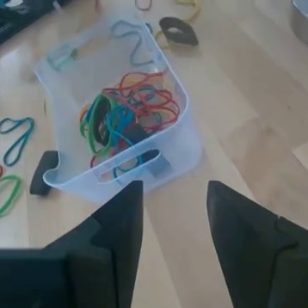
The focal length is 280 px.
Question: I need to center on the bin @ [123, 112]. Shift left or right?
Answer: left

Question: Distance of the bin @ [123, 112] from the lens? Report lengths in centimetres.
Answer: 31.2 cm

